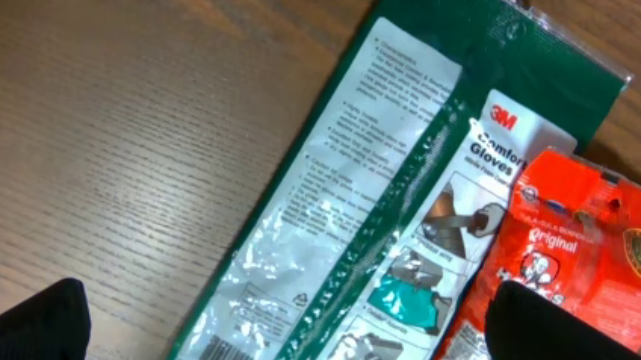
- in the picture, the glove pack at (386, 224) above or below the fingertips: Above.
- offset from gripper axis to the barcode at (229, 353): Left: 3 cm and down: 16 cm.
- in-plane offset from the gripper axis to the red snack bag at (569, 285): Right: 15 cm and down: 11 cm.
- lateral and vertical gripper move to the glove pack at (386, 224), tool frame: Right: 5 cm and down: 9 cm.
